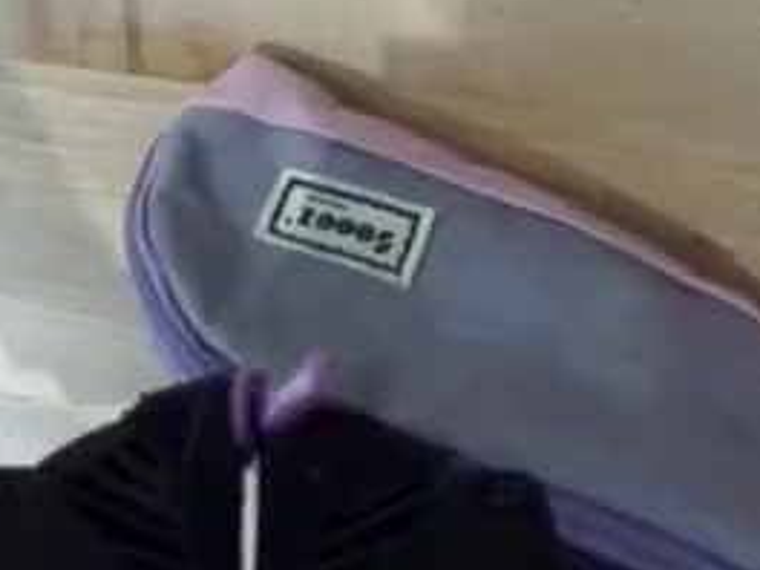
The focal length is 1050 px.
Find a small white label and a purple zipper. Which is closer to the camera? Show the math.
Small white label: pixel (338, 223), depth: about 25.1 cm
Purple zipper: pixel (603, 531), depth: about 21.7 cm
Comparison: 21.7 < 25.1
Answer: purple zipper
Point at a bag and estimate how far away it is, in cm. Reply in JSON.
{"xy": [510, 329], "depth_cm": 23.3}
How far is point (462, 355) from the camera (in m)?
0.231
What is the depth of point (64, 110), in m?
0.332
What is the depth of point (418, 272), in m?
0.241
